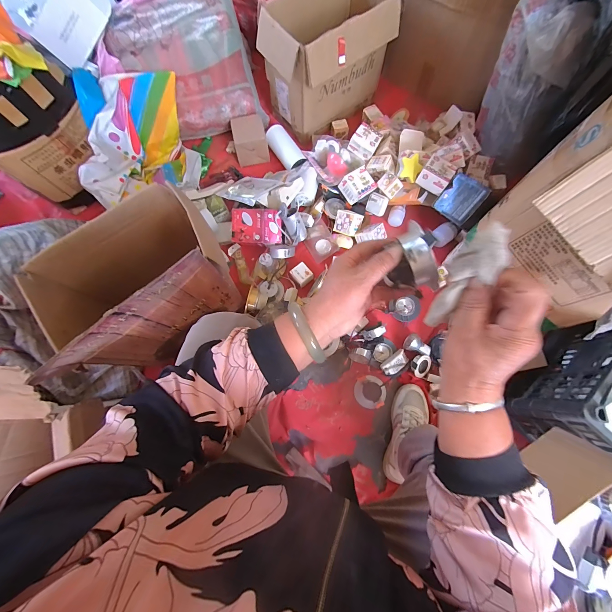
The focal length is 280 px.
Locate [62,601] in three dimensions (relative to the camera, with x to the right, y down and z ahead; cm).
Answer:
(-11.5, 14.0, 13.3)

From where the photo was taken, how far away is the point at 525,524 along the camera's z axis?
230mm

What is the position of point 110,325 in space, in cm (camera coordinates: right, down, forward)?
(-30.8, 3.0, 44.1)

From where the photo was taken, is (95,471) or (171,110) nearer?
(95,471)

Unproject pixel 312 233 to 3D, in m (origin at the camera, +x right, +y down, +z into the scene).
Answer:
(0.022, -0.238, 0.916)

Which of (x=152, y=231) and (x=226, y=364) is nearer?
(x=226, y=364)

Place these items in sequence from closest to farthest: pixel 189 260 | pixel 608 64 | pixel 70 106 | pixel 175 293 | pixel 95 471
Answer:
pixel 95 471, pixel 189 260, pixel 175 293, pixel 608 64, pixel 70 106

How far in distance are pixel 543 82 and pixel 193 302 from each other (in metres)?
1.031

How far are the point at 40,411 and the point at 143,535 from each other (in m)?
0.388

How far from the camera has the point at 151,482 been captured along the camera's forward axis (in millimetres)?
220

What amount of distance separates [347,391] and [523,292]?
24.82 inches

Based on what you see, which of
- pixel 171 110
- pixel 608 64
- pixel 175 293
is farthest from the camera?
pixel 171 110

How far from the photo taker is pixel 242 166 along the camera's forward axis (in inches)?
39.91

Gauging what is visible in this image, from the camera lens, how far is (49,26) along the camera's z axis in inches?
31.91

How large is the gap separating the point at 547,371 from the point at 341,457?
1.894ft

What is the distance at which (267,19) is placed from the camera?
0.766 m

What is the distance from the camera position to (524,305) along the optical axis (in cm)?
21.7

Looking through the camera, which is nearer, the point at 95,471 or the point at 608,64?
the point at 95,471

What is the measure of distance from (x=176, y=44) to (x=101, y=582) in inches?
50.02

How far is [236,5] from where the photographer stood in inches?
40.37

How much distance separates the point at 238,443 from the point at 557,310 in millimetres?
771

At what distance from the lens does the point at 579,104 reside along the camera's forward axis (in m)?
0.639

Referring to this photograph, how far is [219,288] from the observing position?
65.6 centimetres
